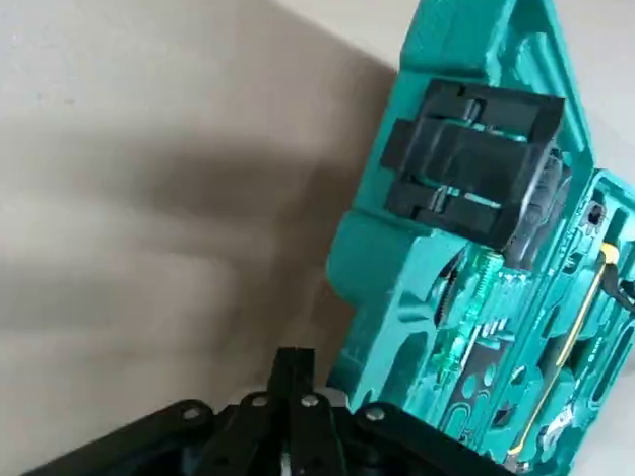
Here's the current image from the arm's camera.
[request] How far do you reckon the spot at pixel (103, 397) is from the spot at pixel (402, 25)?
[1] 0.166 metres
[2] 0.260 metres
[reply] 2
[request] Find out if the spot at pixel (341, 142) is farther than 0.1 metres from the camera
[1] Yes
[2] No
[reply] 1
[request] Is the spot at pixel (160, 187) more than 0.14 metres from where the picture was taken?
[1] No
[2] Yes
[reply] 2
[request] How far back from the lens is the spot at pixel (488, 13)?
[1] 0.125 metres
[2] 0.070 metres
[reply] 1
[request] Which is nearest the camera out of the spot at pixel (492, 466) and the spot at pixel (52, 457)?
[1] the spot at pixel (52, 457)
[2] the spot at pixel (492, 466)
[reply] 2
